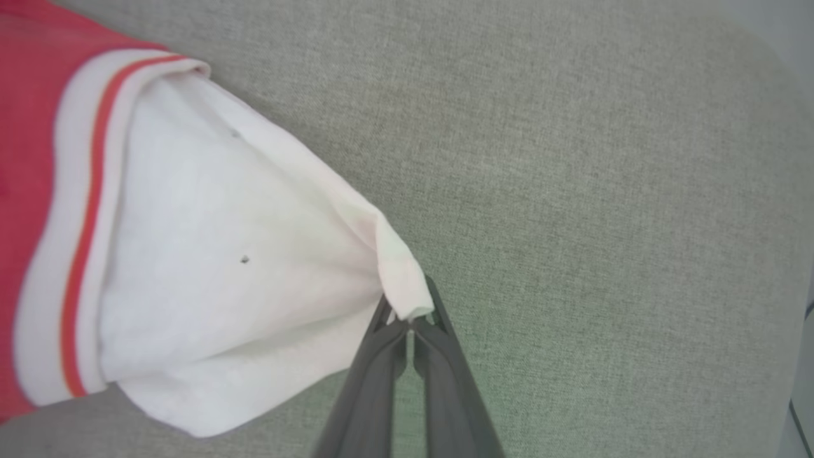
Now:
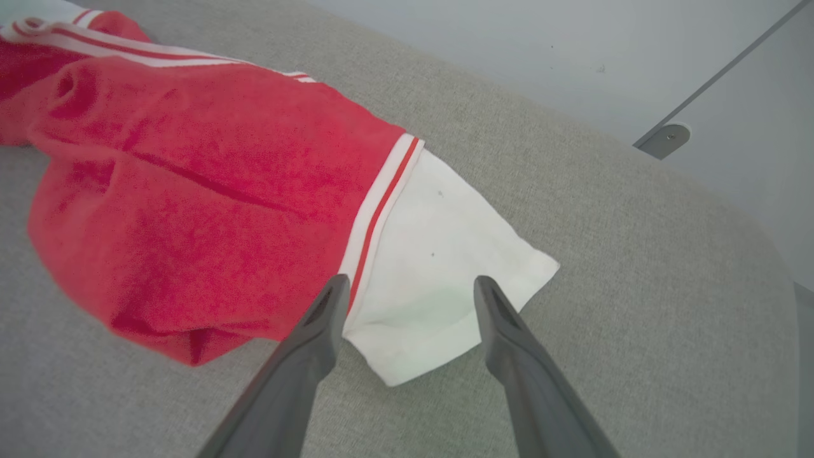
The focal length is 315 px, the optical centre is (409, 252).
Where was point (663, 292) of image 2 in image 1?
[627, 209]
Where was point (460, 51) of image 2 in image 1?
out of view
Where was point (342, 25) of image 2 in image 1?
out of view
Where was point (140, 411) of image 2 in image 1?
out of view
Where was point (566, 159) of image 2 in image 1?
[475, 17]
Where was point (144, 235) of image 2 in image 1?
out of view
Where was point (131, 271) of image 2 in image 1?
out of view
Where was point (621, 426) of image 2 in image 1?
[567, 411]
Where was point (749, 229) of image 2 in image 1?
[752, 82]
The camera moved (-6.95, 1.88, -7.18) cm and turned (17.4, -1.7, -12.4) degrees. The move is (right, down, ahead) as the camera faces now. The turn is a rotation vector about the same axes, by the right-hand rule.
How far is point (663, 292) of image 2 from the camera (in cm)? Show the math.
In image 1: (627, 209)
Lens distortion: small
With the camera's turn undone = (627, 209) rotated by (-17.4, 1.7, 12.4) degrees = (641, 357)
Shift in y = 357 - 292 = 65 px
Pixels from centre = 357 - 252 = 105 px
Depth = (focal length * move down - pixels from centre * move ahead) / shift = (315 * 1.88 - 105 * (-7.18)) / 65 = (592.2 - (-753.9)) / 65 = 1346.1 / 65 = 20.7 cm
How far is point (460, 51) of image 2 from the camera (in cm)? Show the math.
In image 1: out of view, so can't triangulate
Estimated depth: about 40.6 cm
